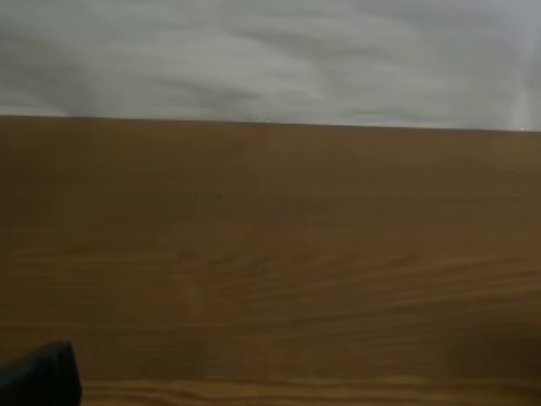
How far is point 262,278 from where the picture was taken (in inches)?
15.58

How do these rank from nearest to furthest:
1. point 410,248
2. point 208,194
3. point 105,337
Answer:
point 105,337 < point 410,248 < point 208,194

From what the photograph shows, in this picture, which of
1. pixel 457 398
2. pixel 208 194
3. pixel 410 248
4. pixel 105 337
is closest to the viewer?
pixel 457 398

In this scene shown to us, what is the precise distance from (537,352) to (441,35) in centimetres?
39.5

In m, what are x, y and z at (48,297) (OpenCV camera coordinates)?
(-0.158, 0.067, 0.386)

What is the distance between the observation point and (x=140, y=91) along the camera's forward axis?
65.1 centimetres

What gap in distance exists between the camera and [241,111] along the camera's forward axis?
2.148 ft

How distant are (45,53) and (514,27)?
1.831 ft

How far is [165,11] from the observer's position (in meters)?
0.598

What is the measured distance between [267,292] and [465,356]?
144 millimetres

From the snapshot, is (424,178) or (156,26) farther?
(156,26)

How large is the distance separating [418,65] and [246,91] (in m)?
0.212

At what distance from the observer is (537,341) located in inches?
13.04

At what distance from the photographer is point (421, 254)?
1.364 ft

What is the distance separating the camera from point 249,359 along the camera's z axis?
1.082ft

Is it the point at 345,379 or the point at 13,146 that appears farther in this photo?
the point at 13,146

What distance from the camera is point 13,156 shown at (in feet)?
1.899

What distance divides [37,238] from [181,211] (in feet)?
0.392

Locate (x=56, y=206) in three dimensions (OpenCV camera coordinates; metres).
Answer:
(-0.194, 0.003, 0.490)

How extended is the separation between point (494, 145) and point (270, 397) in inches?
17.20

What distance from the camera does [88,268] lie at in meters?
0.411

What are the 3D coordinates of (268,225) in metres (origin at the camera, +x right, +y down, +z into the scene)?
(0.000, 0.020, 0.458)

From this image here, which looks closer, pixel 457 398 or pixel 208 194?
pixel 457 398
